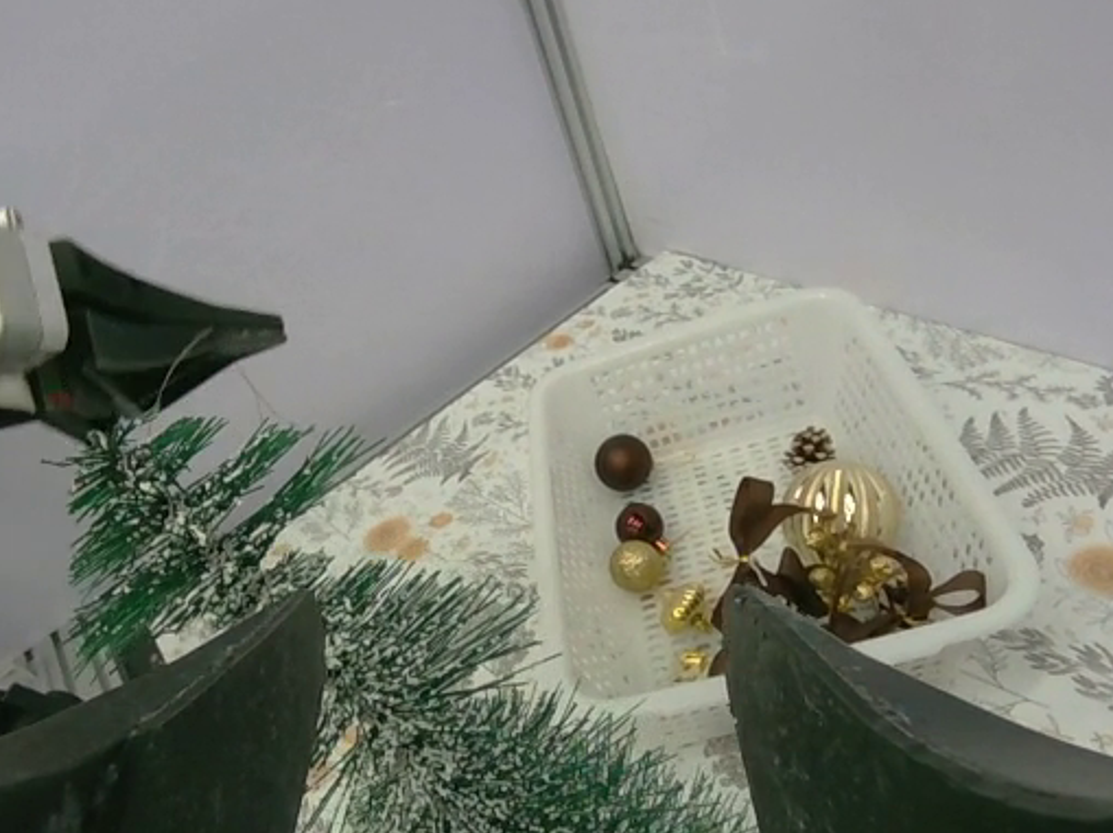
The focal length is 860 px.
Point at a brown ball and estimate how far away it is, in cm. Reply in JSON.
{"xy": [624, 458], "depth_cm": 69.3}
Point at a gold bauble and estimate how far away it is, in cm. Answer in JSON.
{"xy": [639, 567], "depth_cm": 61.9}
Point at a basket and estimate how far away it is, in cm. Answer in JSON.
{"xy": [718, 392], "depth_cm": 71.2}
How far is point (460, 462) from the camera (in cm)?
84.9
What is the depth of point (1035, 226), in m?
0.63
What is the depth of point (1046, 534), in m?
0.56
